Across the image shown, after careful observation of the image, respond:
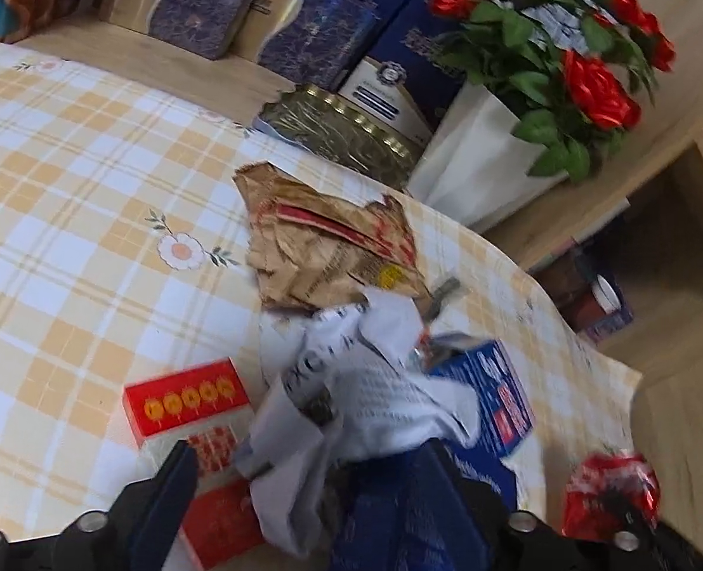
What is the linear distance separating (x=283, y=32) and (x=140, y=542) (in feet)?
1.97

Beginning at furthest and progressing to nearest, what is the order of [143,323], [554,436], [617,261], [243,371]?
[617,261] → [554,436] → [243,371] → [143,323]

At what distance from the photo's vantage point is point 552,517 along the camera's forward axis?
0.30 metres

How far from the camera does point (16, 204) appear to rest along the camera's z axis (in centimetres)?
17.1

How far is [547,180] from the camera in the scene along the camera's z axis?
0.41 meters

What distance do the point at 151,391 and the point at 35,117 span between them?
250mm

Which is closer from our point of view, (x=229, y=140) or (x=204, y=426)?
(x=204, y=426)

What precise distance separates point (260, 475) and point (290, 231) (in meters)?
0.12

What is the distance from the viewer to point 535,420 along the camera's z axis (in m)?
0.37

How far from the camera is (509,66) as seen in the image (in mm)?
340

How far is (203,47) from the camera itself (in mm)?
446

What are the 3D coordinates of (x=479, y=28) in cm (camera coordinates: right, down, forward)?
(14.5, -28.2, 34.1)

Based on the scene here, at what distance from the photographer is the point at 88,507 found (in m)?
0.12

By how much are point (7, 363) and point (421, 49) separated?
2.087 ft

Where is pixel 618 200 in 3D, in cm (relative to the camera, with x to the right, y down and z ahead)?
(32.5, -11.4, 38.7)

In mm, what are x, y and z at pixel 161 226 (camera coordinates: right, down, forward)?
(-120, -41, 228)

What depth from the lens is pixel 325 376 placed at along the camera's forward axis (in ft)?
0.50

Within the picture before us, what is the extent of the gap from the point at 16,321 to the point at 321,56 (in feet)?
1.72

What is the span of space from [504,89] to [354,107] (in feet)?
0.95

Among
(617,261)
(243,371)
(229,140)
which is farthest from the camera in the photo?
(617,261)

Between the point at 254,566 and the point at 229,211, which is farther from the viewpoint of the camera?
the point at 229,211

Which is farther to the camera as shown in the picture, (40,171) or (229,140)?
(229,140)

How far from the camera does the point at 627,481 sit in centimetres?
23.6
